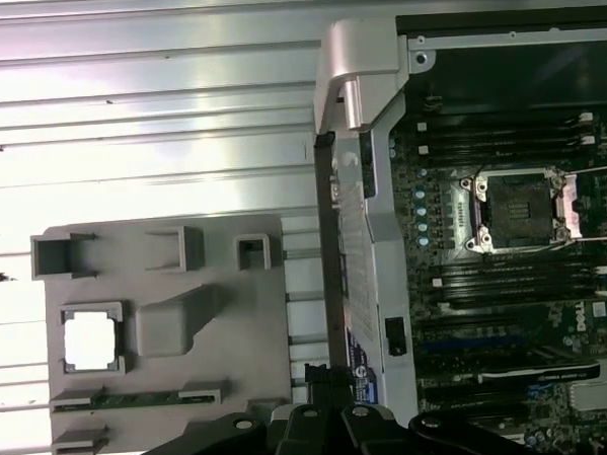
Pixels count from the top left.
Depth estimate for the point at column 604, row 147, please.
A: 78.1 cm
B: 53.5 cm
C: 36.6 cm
C
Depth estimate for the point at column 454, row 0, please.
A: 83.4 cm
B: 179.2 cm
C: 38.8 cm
C
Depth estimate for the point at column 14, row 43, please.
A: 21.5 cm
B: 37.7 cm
B
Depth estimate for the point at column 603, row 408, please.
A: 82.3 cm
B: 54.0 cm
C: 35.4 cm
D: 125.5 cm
C
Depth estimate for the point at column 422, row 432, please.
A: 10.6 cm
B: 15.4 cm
A
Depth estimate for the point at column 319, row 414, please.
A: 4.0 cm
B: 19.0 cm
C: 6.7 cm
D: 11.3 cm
D
